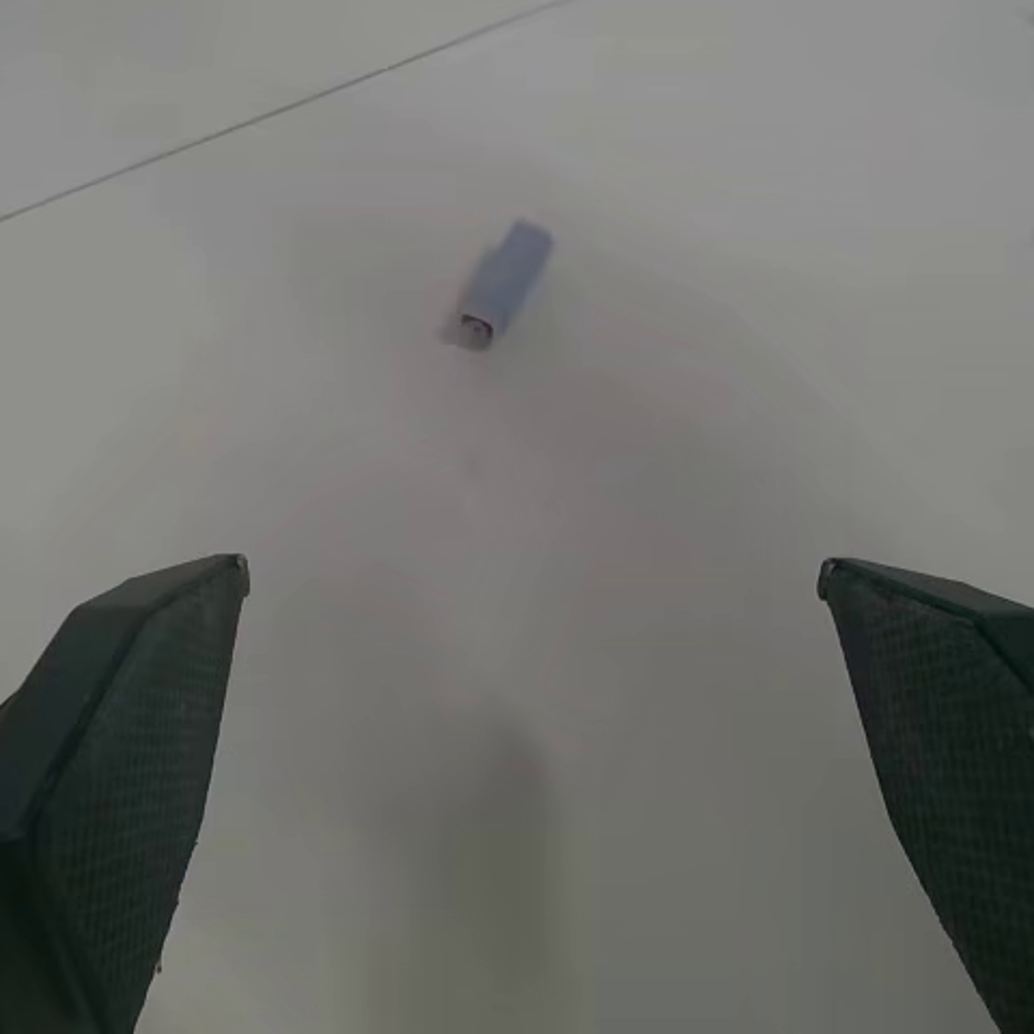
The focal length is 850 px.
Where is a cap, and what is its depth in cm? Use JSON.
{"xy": [505, 285], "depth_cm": 19.5}
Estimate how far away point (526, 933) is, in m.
0.128
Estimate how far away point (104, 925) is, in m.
0.063
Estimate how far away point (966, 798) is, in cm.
7.4
